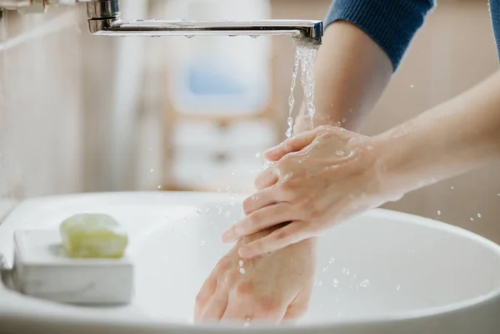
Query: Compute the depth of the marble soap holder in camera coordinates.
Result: 34.2 inches
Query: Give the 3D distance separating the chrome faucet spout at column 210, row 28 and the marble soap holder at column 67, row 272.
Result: 9.8 inches
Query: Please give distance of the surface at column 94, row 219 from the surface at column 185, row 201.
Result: 12.1 inches
